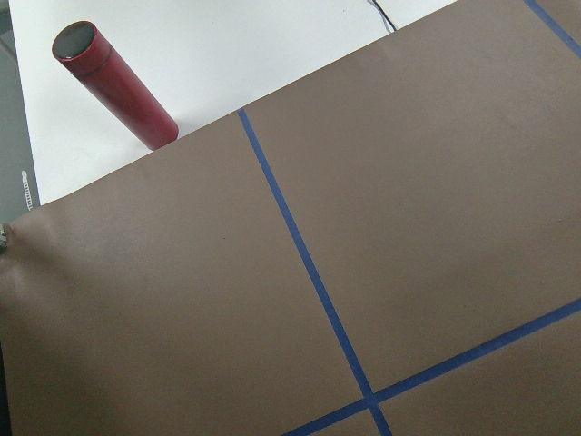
So how far away from us is point [221, 381] in this picture? Give it in centimetres. about 45.6 cm
Depth reading at point [294, 28]? Give it in centimetres. about 74.8 cm
Find the depth of point [72, 317]. Give it in centimetres. about 52.4 cm
If I'm looking through this camera, how far away is point [236, 336]? Give it in centimetres. about 47.0 cm
the depth at point [184, 262]? Give it in centimetres. about 51.8 cm
Estimate the camera's range to point [400, 84]. Give it in centimetres. about 54.1 cm
